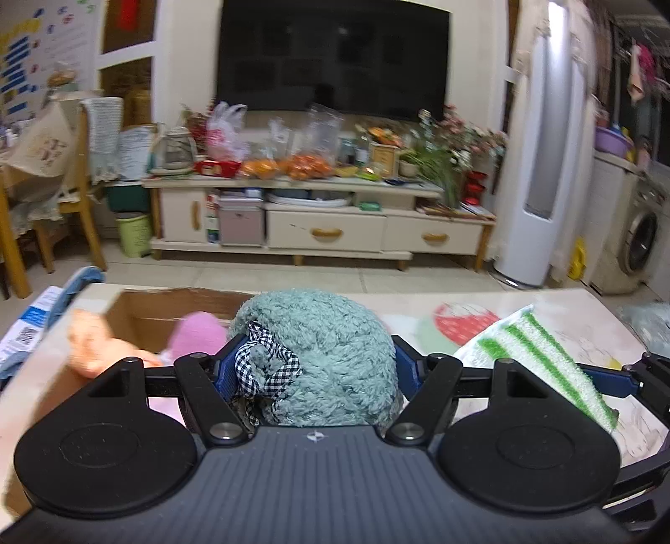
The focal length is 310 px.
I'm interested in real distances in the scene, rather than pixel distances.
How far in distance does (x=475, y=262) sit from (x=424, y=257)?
0.827 ft

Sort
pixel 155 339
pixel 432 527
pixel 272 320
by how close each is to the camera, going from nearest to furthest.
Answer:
pixel 432 527, pixel 272 320, pixel 155 339

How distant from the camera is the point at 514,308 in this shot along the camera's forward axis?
454mm

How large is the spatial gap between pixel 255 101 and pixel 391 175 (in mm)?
649

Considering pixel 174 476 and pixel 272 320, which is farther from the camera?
pixel 272 320

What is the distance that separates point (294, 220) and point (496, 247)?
0.943m

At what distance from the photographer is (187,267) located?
1.262 m

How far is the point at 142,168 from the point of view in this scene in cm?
117.9

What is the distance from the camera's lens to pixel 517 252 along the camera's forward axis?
4.145 feet

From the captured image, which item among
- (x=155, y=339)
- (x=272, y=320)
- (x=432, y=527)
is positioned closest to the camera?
(x=432, y=527)

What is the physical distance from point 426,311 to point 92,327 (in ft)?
1.331

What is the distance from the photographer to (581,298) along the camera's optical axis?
494 millimetres

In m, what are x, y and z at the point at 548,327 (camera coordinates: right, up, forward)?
(0.357, -0.074, 0.399)

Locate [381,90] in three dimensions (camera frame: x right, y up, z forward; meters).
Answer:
(0.241, 0.800, 1.123)

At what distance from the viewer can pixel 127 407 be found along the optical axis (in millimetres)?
61

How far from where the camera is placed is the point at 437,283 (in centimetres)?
130.7

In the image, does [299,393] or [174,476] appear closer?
[174,476]

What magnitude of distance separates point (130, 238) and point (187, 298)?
1.259 m

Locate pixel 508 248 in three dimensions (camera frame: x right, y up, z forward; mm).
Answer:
(856, 148, 1268)

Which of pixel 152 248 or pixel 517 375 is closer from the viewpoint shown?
pixel 517 375

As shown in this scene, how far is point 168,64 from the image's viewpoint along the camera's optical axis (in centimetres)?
102.3

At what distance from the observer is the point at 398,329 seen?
1.295 feet

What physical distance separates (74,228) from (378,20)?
190.9 cm
